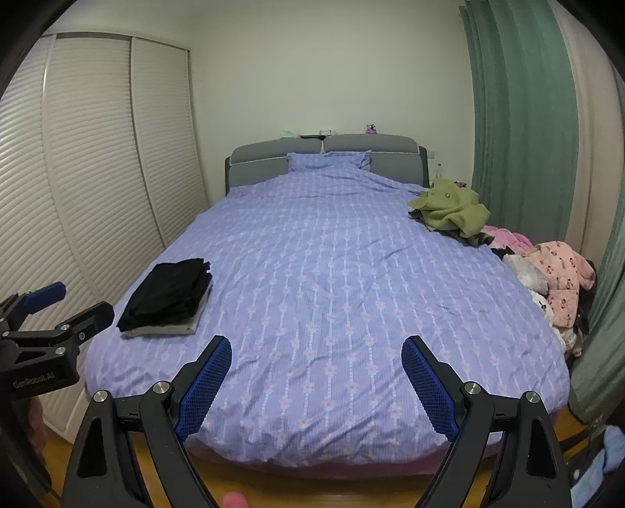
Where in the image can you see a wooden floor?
[313,492]

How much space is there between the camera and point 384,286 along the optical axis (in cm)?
76.8

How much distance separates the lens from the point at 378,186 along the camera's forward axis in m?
1.634

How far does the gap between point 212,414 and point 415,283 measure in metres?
0.720

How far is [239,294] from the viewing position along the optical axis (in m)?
0.785

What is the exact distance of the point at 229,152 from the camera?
221.5 cm

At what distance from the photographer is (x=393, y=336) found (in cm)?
59.8

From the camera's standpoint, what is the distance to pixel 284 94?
1878 mm

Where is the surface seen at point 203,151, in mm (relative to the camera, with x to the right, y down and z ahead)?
(-1235, -1280, 2215)

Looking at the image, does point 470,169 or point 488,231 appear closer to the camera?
point 488,231

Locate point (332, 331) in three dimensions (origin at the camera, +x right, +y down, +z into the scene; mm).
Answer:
(42, 169, 626)

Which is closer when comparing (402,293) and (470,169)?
(402,293)

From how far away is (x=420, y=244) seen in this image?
962 millimetres

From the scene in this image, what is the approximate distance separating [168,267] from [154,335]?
0.266 metres

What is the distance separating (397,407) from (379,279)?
0.442m

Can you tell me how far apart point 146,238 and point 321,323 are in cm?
171.9

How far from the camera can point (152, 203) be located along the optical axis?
63.50 inches
